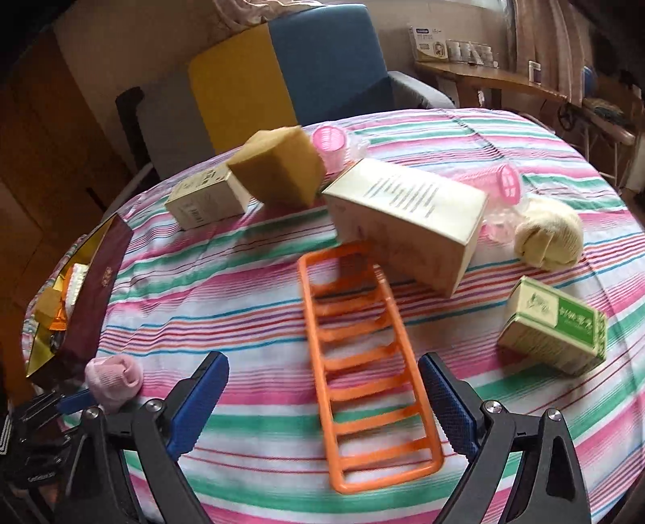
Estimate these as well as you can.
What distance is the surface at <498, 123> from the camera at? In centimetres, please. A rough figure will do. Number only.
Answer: 26
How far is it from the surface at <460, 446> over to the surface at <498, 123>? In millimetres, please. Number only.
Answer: 447
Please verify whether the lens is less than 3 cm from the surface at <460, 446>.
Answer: No.
